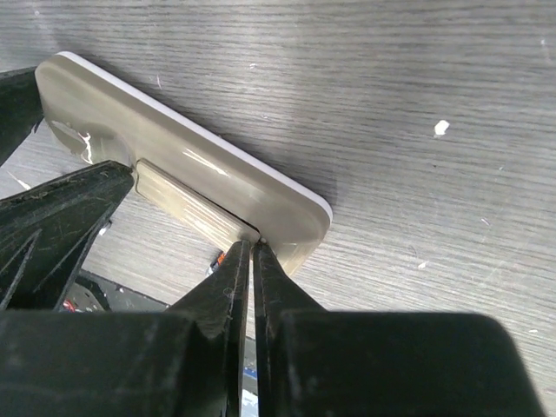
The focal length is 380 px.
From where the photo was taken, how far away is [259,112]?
0.134 meters

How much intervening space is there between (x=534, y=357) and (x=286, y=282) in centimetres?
12.8

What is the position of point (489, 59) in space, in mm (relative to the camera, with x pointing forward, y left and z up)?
(95, -52, 37)

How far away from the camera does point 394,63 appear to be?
104 mm

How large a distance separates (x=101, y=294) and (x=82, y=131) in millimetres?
245

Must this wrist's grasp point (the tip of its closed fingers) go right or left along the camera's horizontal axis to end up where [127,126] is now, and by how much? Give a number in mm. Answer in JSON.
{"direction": "left", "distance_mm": 47}

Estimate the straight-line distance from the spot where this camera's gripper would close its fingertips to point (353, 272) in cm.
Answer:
5.3

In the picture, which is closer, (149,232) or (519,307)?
(519,307)

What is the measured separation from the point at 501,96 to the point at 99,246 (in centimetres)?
27.2

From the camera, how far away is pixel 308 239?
0.141 metres

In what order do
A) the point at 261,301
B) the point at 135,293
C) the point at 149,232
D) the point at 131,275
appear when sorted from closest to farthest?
the point at 261,301 → the point at 149,232 → the point at 131,275 → the point at 135,293

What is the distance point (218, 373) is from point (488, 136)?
9.7 cm

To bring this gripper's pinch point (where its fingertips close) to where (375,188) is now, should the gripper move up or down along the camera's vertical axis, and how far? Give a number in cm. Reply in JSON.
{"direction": "up", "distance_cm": 2.5}

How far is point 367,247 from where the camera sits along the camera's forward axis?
15.8 centimetres

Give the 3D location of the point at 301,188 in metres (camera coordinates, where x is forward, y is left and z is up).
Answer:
(0.143, -0.009, 0.007)

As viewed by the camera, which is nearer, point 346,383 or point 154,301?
point 346,383

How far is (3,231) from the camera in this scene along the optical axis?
115 millimetres

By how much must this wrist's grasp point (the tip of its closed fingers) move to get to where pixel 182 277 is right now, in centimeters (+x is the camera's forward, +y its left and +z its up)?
(10.5, 5.5, -3.0)

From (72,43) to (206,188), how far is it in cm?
8.3

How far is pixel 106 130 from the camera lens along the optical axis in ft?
0.478

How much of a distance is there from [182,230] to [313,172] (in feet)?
0.331

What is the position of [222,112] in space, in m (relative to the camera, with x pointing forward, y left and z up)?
(0.141, 0.021, 0.036)

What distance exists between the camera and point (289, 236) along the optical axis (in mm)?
142

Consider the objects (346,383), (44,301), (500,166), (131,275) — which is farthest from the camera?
(131,275)

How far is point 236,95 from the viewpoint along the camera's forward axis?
13.3 cm

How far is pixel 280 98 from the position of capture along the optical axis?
127 millimetres

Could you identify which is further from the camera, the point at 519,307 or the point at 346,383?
the point at 519,307
